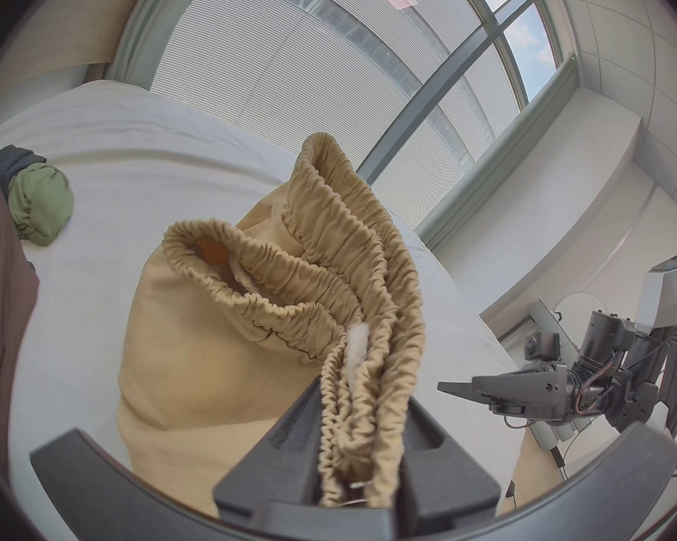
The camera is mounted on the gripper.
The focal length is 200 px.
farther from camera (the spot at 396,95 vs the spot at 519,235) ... the spot at 519,235
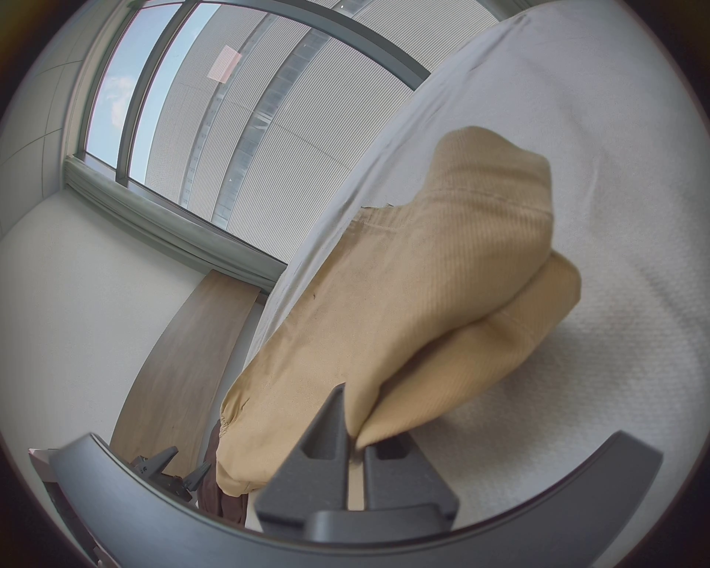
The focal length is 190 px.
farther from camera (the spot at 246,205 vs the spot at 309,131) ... the spot at 246,205
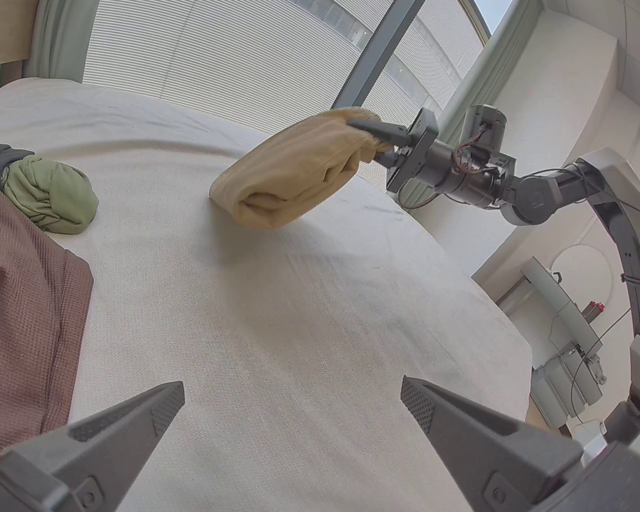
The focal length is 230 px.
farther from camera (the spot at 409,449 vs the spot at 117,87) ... the spot at 117,87
